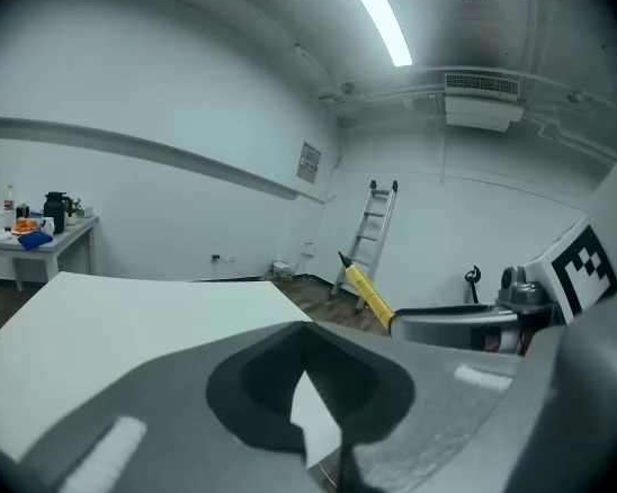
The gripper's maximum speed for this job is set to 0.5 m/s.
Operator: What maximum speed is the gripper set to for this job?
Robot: The gripper's maximum speed is set to 0.5 m/s.
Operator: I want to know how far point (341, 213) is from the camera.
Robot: 2.69 metres
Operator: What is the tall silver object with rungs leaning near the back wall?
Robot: It is a ladder.
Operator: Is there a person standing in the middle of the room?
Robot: No, nobody can be seen in the room.
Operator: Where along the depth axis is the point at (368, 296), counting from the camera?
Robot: 0.19 metres
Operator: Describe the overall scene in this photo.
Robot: A wide-angle view shows a mostly bare room with pale walls and pipes running along the ceiling. A large white surface lies in the foreground beside grey gripper parts, and a small table holding assorted items stands on the left. Other equipment rests toward the back and right side of the room.
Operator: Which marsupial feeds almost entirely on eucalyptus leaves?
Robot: The koala feeds almost entirely on eucalyptus leaves.
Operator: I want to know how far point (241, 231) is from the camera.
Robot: 2.05 metres
